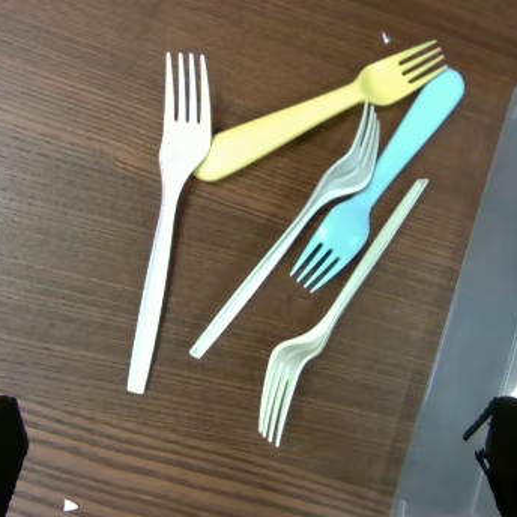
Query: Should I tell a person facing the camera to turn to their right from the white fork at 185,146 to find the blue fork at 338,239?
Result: no
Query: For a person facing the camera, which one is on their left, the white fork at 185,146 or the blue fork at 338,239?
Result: the blue fork
